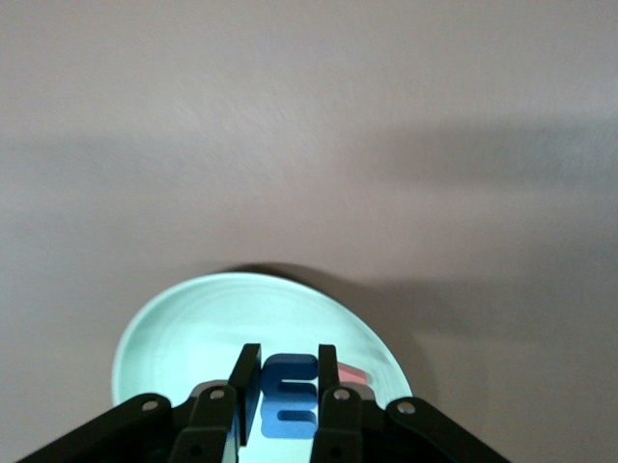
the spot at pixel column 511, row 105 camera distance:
19.2 cm
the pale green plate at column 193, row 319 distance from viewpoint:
25.0 cm
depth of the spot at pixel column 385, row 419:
11.1 cm
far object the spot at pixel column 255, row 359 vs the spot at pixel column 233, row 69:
the spot at pixel column 233, row 69
